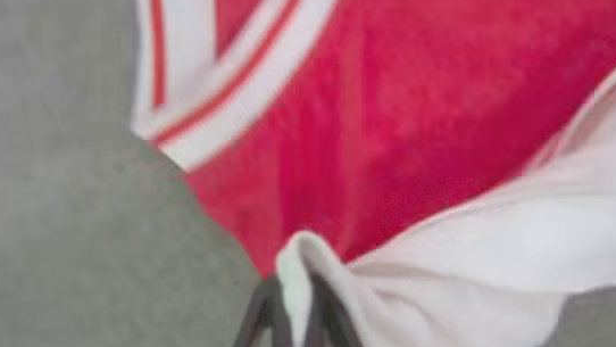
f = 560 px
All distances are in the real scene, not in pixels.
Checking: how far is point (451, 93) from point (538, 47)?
1.1 inches
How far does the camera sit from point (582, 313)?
6.6 inches
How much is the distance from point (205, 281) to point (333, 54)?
3.0 inches
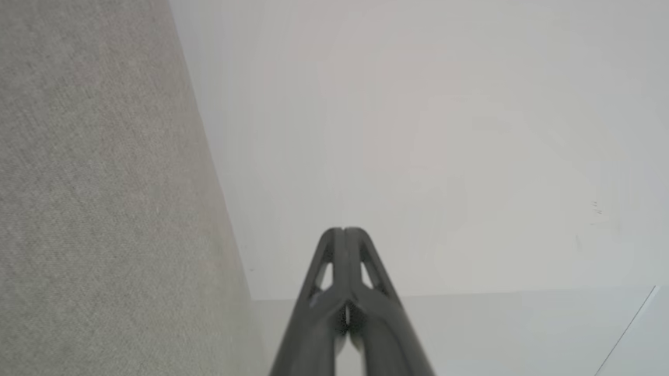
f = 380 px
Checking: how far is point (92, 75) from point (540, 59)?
18.6 inches
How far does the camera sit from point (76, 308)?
8.0 inches
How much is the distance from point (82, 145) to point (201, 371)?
10.1 inches
